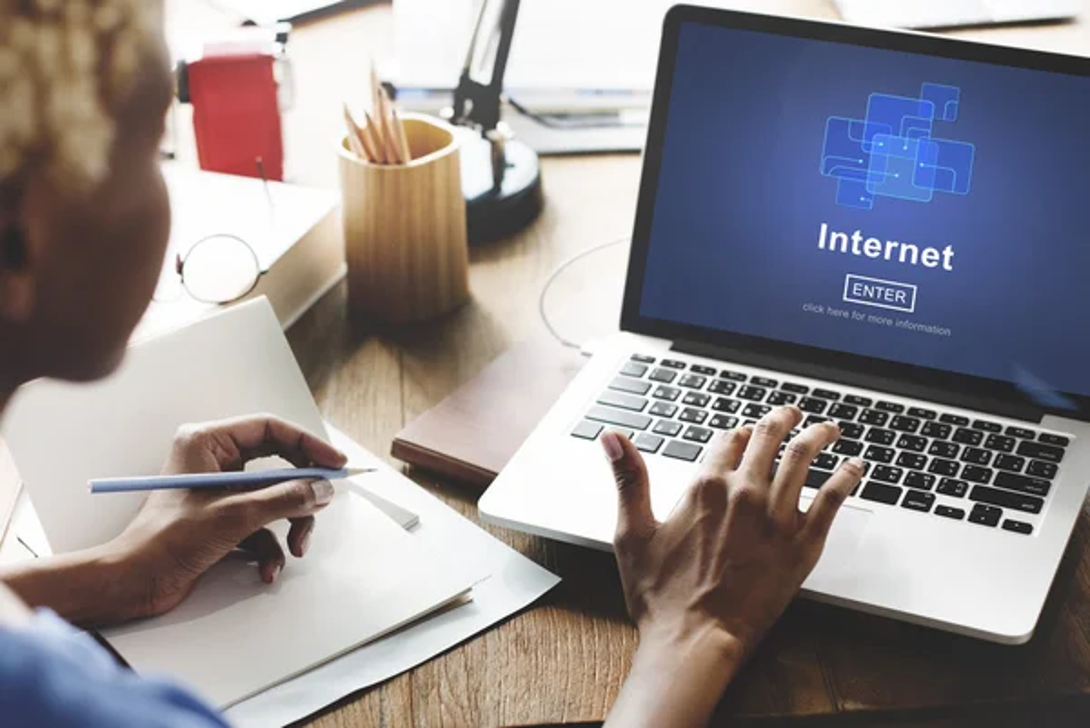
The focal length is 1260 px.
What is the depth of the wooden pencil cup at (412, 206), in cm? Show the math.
Endpoints: (404, 114), (419, 321)
Actual span ≈ 20.1 cm
Span in the image = sqrt((419 - 404)^2 + (321 - 114)^2) = 208 px
Distance = focal length * actual span / span in the image = 1260 * 20.1 / 208 = 121.8 cm
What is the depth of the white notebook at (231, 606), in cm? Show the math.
Endpoints: (158, 335), (314, 668)
Actual span ≈ 26.9 cm
Span in the image = sqrt((314 - 158)^2 + (668 - 335)^2) = 368 px
Distance = focal length * actual span / span in the image = 1260 * 26.9 / 368 = 92.1 cm
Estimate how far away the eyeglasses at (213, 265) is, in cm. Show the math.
Endpoints: (172, 271), (265, 271)
Actual span ≈ 8.9 cm
Span in the image = 265 - 172 = 93 px
Distance = focal length * actual span / span in the image = 1260 * 8.9 / 93 = 120.6 cm
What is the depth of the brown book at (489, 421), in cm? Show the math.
Endpoints: (428, 472), (558, 342)
Actual span ≈ 15.7 cm
Span in the image = sqrt((558 - 428)^2 + (472 - 342)^2) = 184 px
Distance = focal length * actual span / span in the image = 1260 * 15.7 / 184 = 107.5 cm
